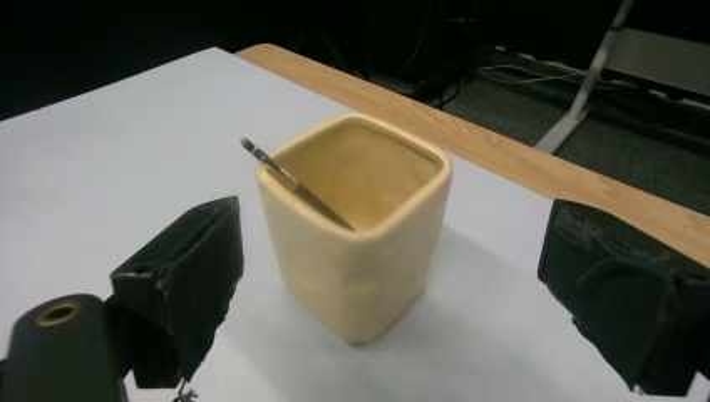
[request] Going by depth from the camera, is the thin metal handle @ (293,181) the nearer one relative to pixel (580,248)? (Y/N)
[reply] N
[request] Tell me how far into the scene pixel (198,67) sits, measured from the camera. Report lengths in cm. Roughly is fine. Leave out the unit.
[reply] 52
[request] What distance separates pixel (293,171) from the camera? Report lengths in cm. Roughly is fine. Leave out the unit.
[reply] 21
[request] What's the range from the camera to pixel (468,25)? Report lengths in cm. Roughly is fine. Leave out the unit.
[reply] 156
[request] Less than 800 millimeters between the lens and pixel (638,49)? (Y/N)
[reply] N
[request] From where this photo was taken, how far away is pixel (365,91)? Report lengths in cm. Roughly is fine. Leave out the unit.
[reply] 51
